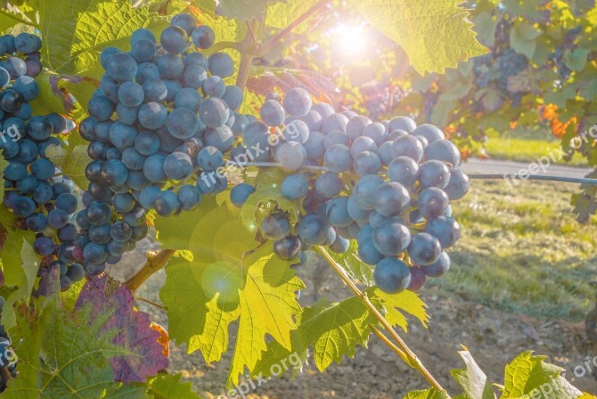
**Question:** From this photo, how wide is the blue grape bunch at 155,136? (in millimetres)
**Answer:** 89 mm

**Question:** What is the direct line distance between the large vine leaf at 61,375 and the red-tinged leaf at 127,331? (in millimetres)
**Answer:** 52 mm

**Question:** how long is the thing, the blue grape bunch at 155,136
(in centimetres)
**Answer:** 16.4 cm

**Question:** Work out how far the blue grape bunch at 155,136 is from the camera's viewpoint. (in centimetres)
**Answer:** 52.3 cm

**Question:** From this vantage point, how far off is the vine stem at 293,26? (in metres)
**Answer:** 0.602 m

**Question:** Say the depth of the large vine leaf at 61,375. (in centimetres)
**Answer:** 56.8 cm

